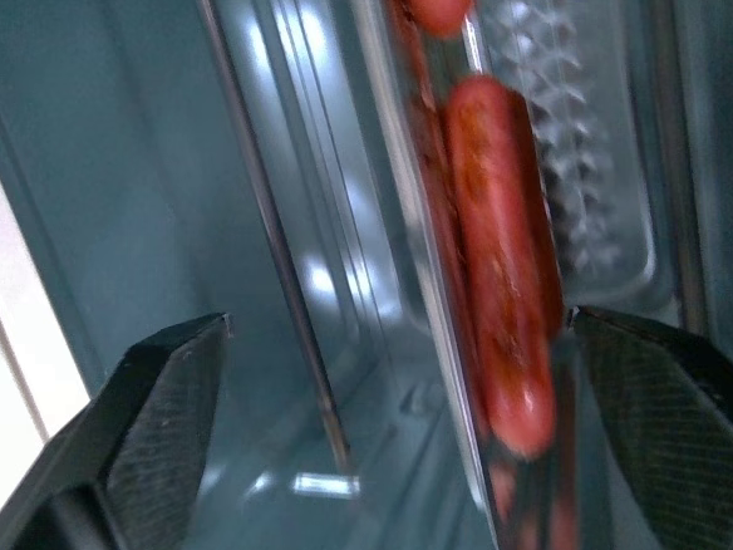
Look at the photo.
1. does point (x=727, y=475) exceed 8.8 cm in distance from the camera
no
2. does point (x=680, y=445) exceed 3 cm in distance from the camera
yes
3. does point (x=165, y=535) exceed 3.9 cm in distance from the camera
yes
